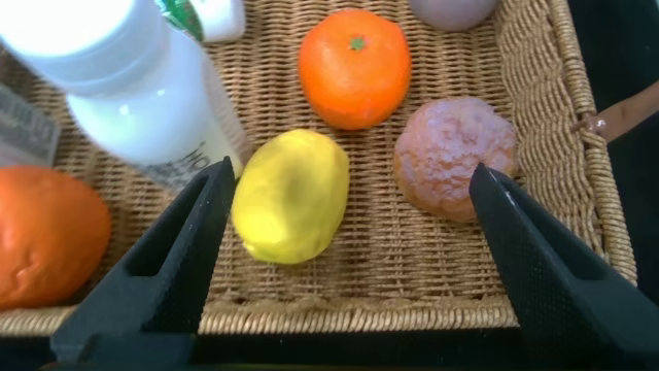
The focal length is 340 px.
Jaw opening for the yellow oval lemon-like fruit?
Approximately 5.9 cm.
